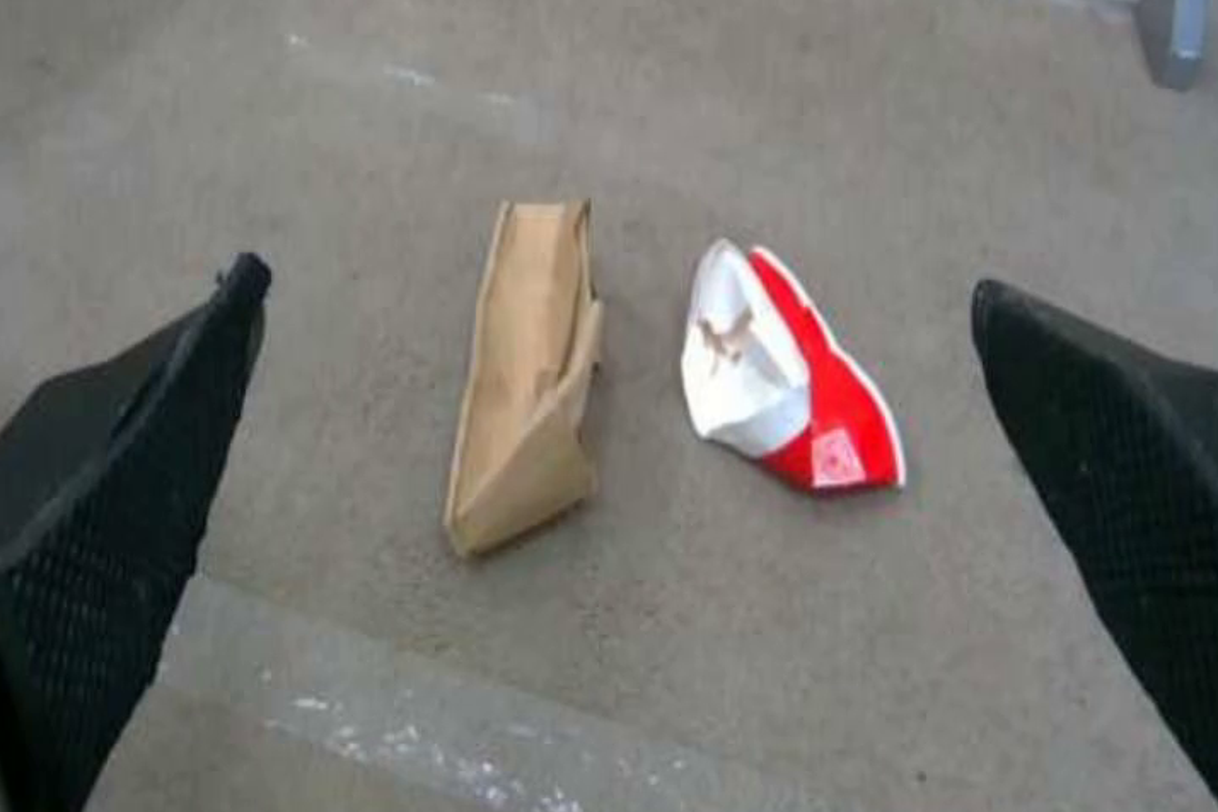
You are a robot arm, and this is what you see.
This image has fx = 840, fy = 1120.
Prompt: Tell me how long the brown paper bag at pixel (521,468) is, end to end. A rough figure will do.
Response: 18 centimetres.

